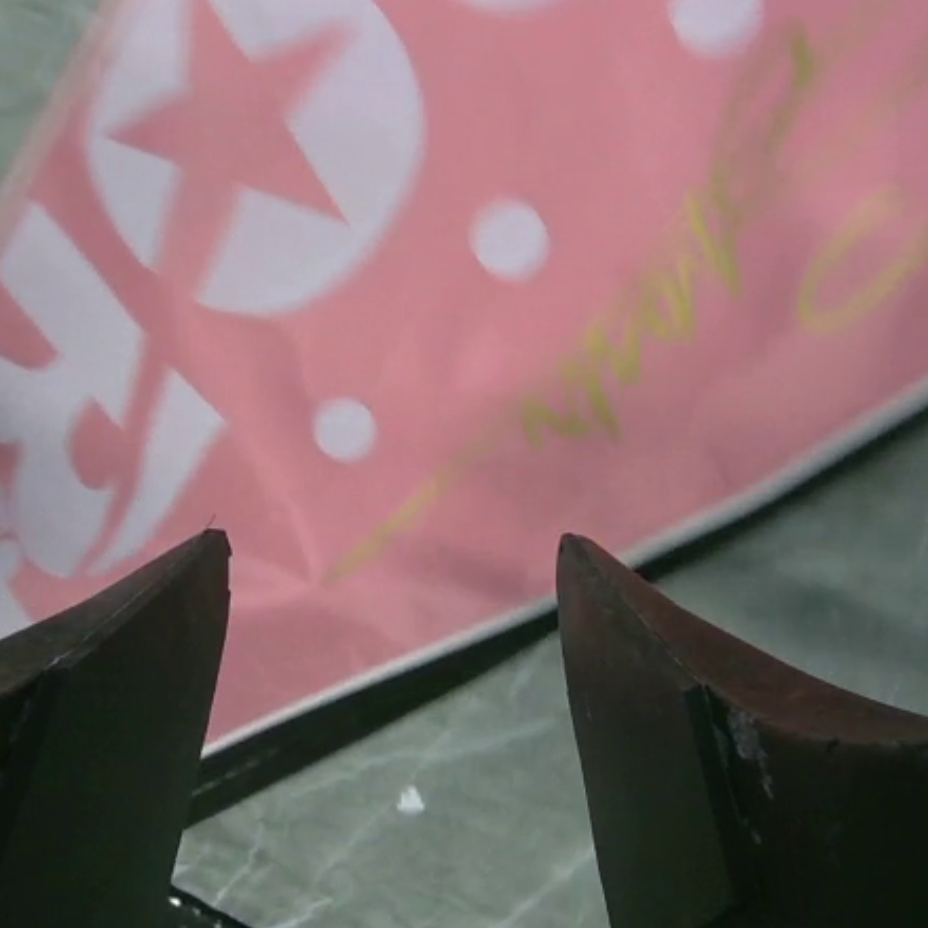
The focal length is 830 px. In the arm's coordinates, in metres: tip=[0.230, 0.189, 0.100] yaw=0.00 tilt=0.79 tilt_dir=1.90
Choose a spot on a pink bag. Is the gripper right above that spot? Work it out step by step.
Pink bag: at (400, 265)
Going straight down, the gripper lands at: (472, 495)
Offset right in the picture: about -0.018 m
Offset up in the picture: about 0.055 m
Picture right, in the arm's axes = (cos(yaw), sin(yaw)) = (cos(0.00), sin(0.00)) = (1.000, 0.000)
Picture up, in the arm's axes = (-sin(yaw), cos(yaw)) = (0.000, 1.000)
Move = offset right * picture right + offset up * picture up = -0.018 * (1.000, 0.000) + 0.055 * (0.000, 1.000) = (-0.018, 0.055) m
Goal = tip + move = (0.230, 0.189) + (-0.018, 0.055) = (0.212, 0.244) m
Distance to move = sqrt((-0.018)^2 + 0.055^2) = 0.058 m
Lined up (within 0.02 m)? 0.058 >= 0.02, so no
